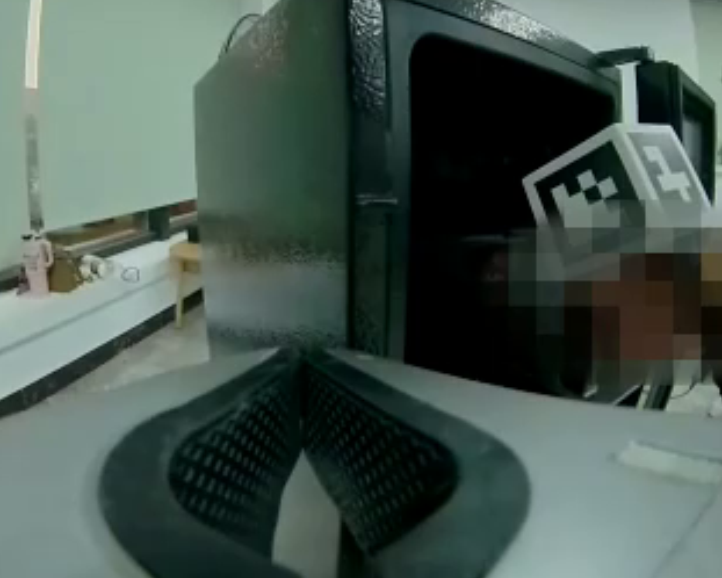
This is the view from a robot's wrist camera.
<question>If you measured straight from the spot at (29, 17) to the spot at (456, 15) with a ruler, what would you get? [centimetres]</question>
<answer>176 centimeters</answer>
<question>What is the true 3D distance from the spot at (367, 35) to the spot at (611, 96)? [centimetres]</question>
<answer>32 centimeters</answer>
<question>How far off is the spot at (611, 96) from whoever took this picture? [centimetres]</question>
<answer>29 centimeters</answer>
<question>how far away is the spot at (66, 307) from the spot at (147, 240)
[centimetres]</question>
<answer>77 centimeters</answer>
